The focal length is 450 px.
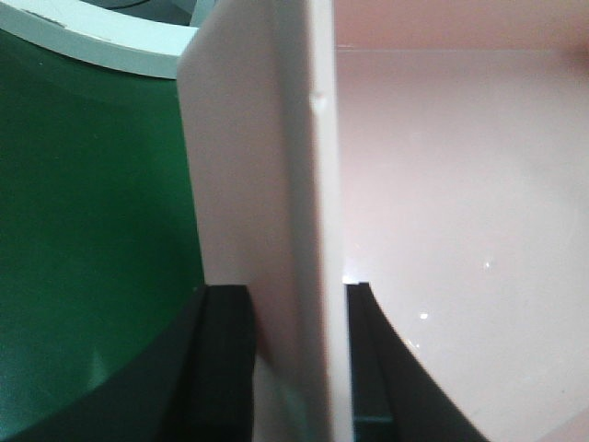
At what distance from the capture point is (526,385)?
0.765 feet

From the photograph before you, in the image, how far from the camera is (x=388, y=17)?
0.186 m

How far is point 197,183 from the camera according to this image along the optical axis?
162mm

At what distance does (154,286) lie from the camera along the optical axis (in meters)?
0.333

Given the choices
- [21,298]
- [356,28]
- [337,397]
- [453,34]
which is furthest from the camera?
[21,298]

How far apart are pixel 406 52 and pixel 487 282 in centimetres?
12.4

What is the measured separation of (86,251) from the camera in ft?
1.082

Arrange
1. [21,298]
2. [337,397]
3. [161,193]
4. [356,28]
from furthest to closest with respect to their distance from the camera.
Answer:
1. [161,193]
2. [21,298]
3. [356,28]
4. [337,397]

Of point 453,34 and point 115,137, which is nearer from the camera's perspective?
point 453,34

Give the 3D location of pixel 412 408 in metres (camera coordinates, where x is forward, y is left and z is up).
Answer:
(0.069, -0.019, -0.031)

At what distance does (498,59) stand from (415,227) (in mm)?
109

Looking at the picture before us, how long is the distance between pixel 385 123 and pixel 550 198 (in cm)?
11.8

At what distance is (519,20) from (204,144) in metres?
0.174

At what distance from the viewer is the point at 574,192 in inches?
10.61

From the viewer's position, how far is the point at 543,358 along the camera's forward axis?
238 mm

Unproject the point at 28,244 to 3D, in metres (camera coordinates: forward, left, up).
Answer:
(0.317, 0.178, -0.030)

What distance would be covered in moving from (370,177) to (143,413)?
6.49 inches

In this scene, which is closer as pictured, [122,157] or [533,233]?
[533,233]

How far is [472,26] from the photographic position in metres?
0.214

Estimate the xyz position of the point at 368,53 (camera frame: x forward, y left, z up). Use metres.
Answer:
(0.214, -0.038, 0.069)

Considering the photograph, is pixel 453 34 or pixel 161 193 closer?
pixel 453 34

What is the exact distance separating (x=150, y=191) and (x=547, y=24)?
0.287 metres

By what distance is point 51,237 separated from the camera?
325 millimetres
